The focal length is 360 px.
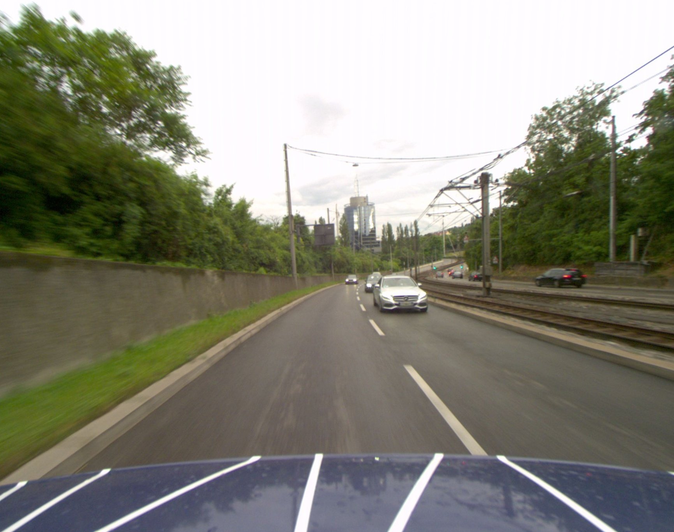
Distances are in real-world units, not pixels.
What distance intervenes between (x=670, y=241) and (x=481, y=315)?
21.3m

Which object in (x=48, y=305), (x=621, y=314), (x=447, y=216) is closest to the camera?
(x=48, y=305)

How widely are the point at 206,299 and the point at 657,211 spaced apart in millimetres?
30891

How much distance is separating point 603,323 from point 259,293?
42.6 feet

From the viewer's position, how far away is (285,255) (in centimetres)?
2812

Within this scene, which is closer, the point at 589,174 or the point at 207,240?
the point at 207,240

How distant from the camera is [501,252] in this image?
54405 millimetres

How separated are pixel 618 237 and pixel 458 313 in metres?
22.9

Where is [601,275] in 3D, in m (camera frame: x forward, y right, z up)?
(28.32, 20.08, -0.79)

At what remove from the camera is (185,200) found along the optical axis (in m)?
11.0

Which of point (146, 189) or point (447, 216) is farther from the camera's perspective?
point (447, 216)

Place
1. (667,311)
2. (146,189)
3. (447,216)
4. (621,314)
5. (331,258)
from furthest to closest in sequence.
(331,258) > (447,216) > (621,314) > (667,311) > (146,189)

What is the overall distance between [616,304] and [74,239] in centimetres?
1864

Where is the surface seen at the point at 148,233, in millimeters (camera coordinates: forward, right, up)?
(9309, -5119, 873)

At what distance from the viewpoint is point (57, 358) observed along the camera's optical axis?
447 centimetres

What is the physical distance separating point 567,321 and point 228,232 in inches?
568

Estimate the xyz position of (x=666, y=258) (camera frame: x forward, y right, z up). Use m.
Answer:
(24.05, 21.07, 0.40)

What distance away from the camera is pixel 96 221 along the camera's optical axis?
8.62 metres

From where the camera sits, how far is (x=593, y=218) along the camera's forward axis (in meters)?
31.6

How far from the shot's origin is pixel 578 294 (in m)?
21.3

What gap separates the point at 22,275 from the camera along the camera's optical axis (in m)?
4.13

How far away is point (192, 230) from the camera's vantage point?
42.2 ft

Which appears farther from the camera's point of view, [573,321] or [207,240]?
[207,240]
